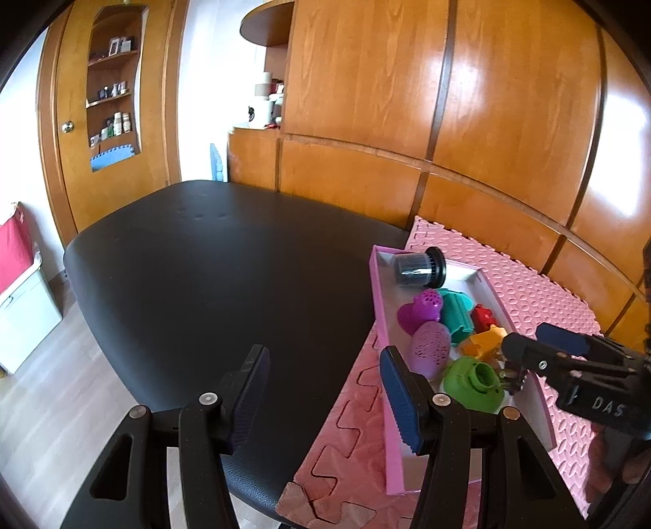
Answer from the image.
Estimate how far from the lens the spot at (512,285) is. Report lengths in inches.
Answer: Looks like 15.1 inches.
Which one's nearer, the black table at (228,277) or the tray at (376,293)?
Answer: The tray is in front.
Is the spot at (167,138) more distant from the camera than 90 inches?
Answer: No
